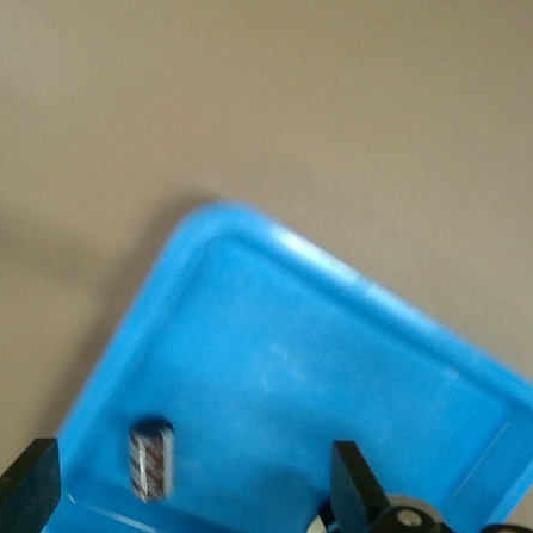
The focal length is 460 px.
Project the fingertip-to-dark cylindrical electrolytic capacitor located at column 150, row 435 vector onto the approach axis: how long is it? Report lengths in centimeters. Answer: 12.9 cm
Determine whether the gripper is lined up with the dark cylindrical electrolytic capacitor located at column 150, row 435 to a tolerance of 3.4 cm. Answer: no
